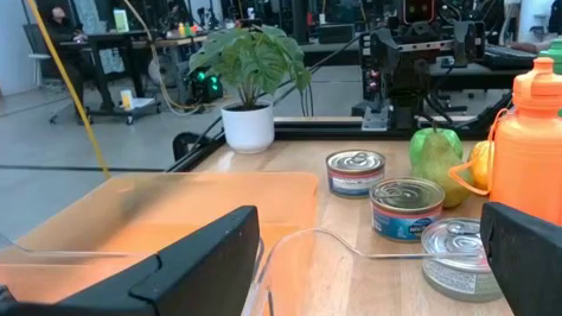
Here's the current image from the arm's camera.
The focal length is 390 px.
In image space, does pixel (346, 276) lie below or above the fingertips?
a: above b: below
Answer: b
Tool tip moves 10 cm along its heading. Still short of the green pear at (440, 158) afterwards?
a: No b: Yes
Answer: b
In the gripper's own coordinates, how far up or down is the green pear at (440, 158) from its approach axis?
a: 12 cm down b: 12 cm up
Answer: a
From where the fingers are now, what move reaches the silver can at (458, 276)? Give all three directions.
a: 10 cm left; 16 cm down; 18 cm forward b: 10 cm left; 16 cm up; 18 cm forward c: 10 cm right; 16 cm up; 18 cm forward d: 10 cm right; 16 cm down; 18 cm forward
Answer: d
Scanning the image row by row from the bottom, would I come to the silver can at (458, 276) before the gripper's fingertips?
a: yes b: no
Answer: a
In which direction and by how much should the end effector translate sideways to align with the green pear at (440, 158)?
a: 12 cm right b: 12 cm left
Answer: a
